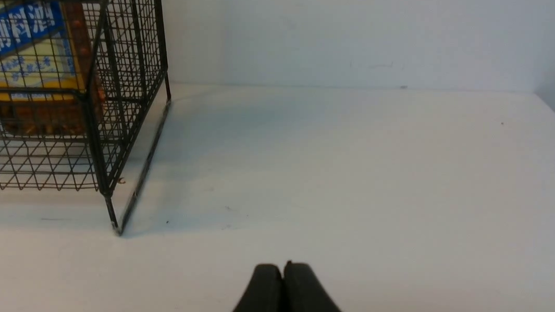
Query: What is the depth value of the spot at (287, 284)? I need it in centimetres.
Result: About 10.0 cm
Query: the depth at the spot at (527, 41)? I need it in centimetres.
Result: About 57.0 cm
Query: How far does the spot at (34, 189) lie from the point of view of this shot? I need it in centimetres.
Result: About 41.2 cm
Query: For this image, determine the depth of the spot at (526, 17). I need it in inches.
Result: About 21.8 in
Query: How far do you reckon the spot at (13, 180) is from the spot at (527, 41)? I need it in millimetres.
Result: About 572 mm
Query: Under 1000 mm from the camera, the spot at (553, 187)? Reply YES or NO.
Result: YES
